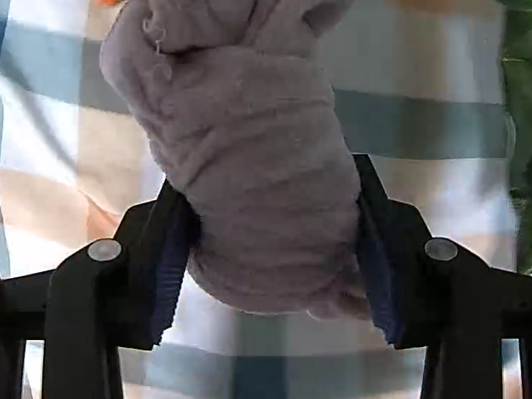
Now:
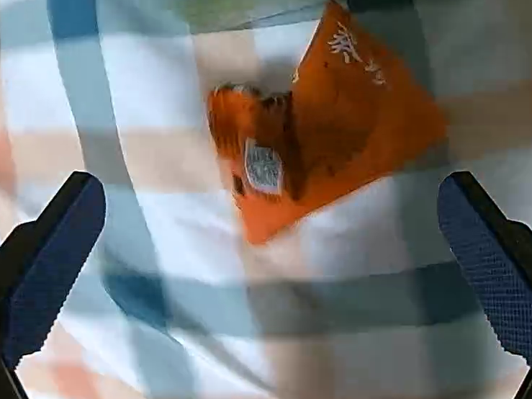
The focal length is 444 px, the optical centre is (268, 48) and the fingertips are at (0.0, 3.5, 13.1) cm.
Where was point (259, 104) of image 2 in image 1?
out of view
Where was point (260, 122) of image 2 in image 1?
out of view
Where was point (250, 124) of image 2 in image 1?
out of view
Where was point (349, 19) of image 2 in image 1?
out of view
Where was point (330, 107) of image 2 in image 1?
out of view
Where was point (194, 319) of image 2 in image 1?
[22, 72]
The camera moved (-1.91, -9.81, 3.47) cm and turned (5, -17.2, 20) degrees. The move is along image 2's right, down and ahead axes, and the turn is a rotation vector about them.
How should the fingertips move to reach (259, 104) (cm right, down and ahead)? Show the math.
In image 1: out of view, so can't triangulate
Estimated depth: about 14.7 cm
Right of the camera = (x - centre x) * depth / focal length = (259 - 268) * 14.7 / 444 = -0.3 cm
Down from the camera = (y - centre y) * depth / focal length = (104 - 48) * 14.7 / 444 = 1.9 cm
Offset = (right, down, depth) - fingertips = (-0.3, 1.9, 14.7) - (0.0, 3.5, 13.1) = (-0.3, -1.6, 1.6) cm
Would closing now pinch that exact spot? no
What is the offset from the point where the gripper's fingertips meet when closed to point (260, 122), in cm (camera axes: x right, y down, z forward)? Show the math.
In image 1: out of view, so can't triangulate
Estimated depth: about 14.3 cm
Right of the camera = (x - centre x) * depth / focal length = (260 - 268) * 14.3 / 444 = -0.3 cm
Down from the camera = (y - centre y) * depth / focal length = (122 - 48) * 14.3 / 444 = 2.4 cm
Offset = (right, down, depth) - fingertips = (-0.3, 2.4, 14.3) - (0.0, 3.5, 13.1) = (-0.3, -1.1, 1.2) cm
Would closing now pinch that exact spot? maybe
